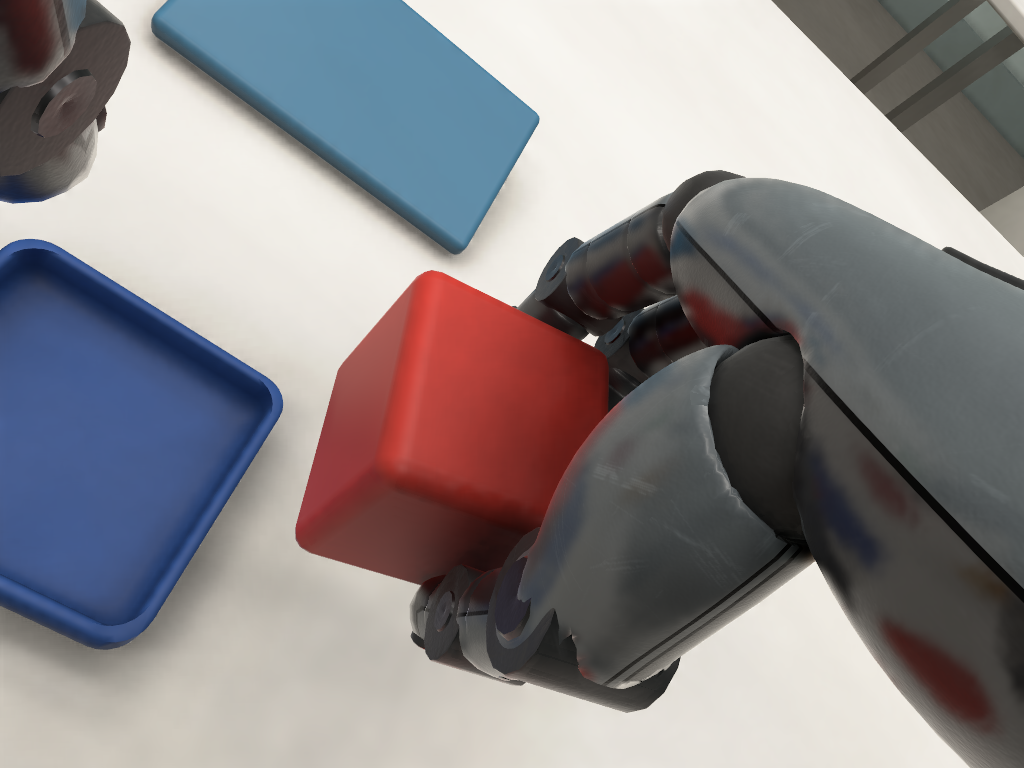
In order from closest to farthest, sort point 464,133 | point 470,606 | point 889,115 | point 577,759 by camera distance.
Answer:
point 470,606 → point 577,759 → point 464,133 → point 889,115

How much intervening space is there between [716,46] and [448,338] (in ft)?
1.878

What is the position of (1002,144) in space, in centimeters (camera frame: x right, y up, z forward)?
(320.4, 156.4, 489.1)

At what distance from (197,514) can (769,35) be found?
0.688 meters

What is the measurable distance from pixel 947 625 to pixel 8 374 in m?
0.235

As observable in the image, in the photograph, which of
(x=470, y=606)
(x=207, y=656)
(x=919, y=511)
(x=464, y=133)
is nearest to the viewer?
(x=919, y=511)

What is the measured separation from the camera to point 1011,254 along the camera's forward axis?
0.852 meters

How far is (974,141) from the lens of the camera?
14.768 feet

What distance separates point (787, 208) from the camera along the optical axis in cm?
10.4

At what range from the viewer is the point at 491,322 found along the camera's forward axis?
0.502ft

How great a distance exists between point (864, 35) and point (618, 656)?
4.843 metres

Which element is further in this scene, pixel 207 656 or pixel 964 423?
pixel 207 656

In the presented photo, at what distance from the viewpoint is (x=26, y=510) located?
200 millimetres

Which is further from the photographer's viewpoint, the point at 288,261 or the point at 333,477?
the point at 288,261

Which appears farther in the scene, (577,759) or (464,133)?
(464,133)

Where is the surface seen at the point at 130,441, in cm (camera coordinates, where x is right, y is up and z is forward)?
(-11.4, -1.7, 22.3)

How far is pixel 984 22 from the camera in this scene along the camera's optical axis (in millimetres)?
4605

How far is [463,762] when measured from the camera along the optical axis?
24.3cm

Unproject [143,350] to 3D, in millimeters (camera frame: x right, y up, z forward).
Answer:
(-116, 11, 236)

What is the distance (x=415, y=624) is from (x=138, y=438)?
0.116 m

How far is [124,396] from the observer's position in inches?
8.95

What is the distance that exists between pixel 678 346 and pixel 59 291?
0.613 ft

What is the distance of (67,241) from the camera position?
0.242 metres
